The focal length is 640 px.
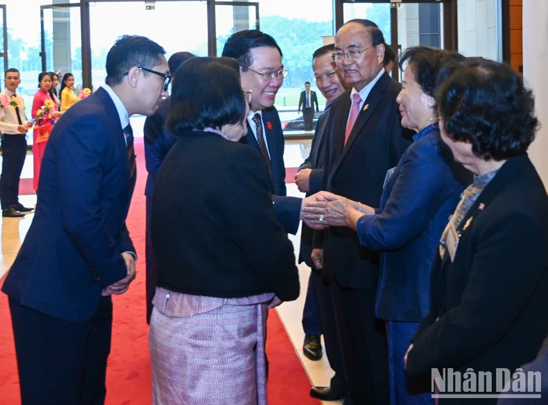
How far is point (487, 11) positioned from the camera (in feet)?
43.6

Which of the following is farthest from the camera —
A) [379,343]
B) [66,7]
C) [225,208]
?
[66,7]

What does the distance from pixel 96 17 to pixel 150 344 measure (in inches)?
555

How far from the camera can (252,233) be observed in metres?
1.78

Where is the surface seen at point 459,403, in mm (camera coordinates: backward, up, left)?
(-1563, -492, -454)

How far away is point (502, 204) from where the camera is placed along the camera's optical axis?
139 cm

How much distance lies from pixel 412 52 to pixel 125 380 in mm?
2277

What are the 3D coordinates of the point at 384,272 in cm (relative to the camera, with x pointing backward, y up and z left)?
(-220, -24, -38)

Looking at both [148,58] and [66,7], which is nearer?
[148,58]

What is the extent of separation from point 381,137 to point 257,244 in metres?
1.03

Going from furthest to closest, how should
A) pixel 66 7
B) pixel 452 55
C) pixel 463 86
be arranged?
pixel 66 7 → pixel 452 55 → pixel 463 86

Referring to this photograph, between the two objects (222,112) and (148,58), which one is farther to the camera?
(148,58)

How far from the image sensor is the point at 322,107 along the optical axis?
60.4ft

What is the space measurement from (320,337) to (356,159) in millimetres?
1461

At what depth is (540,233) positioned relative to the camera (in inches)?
53.0

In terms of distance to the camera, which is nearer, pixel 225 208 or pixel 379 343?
pixel 225 208

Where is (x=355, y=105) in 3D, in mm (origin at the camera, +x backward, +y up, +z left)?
(-2885, 435, -368)

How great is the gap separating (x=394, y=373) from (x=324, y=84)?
2.15 meters

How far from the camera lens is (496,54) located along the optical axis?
13.1m

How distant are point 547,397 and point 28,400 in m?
1.63

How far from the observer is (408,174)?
79.2 inches

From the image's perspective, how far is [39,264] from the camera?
1997 millimetres

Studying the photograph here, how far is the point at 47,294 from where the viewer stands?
1987 mm
